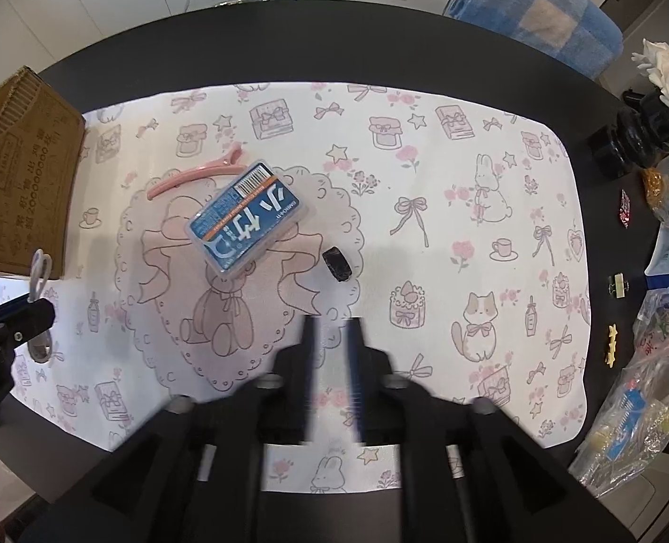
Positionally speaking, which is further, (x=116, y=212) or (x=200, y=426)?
(x=116, y=212)

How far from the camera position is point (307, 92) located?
9.55 inches

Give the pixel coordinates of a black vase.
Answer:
[630,136]

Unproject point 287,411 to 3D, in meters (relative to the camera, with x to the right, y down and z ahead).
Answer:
(-0.013, 0.040, 0.075)

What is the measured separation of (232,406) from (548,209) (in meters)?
0.335

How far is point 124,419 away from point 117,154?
0.880 feet

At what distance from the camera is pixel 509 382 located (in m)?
0.232

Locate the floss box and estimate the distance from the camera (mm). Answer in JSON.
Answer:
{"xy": [252, 219], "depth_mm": 197}

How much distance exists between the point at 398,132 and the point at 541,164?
0.181 metres

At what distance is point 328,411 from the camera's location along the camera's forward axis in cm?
21.9

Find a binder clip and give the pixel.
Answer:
(618,285)

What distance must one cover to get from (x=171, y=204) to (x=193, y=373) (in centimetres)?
14.8

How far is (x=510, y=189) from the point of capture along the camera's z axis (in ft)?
0.818

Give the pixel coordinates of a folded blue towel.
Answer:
(540,13)

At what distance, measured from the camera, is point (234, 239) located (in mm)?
195

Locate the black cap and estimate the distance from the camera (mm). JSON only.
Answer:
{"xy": [338, 264], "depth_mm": 218}

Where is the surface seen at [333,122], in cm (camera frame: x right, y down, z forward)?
(0.0, -13.5, 24.1)

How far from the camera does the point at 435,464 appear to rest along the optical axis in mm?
53

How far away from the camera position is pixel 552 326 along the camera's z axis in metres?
0.240

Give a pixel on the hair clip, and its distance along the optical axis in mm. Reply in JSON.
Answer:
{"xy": [195, 174], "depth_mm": 218}

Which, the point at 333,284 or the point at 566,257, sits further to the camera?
the point at 566,257

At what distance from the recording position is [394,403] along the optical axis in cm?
7.8

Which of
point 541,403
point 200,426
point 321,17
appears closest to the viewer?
point 200,426
